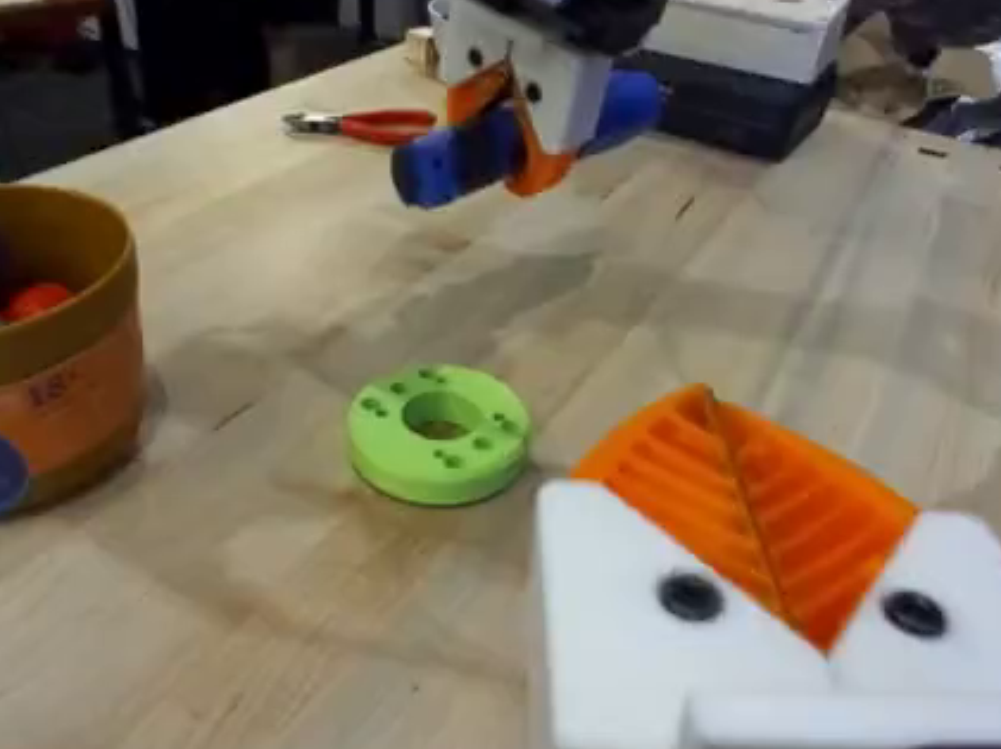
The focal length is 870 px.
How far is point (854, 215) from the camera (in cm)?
69.9
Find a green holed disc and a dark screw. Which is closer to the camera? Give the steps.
Green holed disc: at (438, 422), depth ≈ 44.1 cm
Dark screw: at (690, 600), depth ≈ 11.4 cm
Compare the depths: 11.4 < 44.1
Answer: dark screw
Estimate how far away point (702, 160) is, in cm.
77.1
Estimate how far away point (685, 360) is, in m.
0.511
